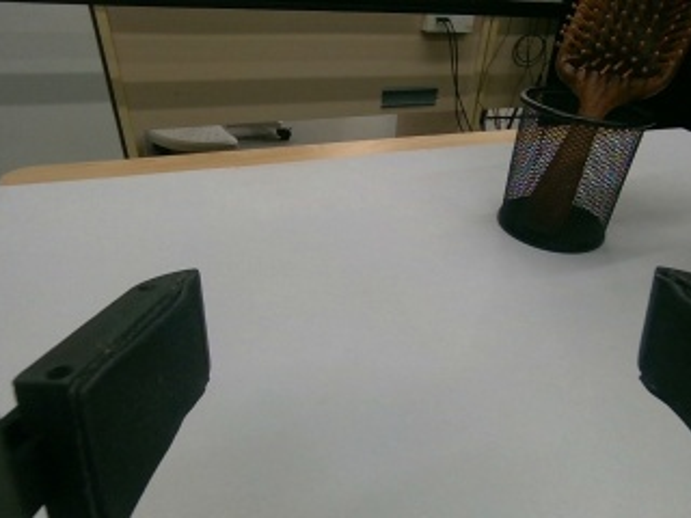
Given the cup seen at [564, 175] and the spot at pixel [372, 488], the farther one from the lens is the cup seen at [564, 175].
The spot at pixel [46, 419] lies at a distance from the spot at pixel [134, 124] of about 146.8 cm.
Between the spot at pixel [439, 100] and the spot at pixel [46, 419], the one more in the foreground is the spot at pixel [46, 419].
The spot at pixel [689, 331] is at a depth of 7.6 cm.
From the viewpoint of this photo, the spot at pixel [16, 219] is 33.8 cm away.
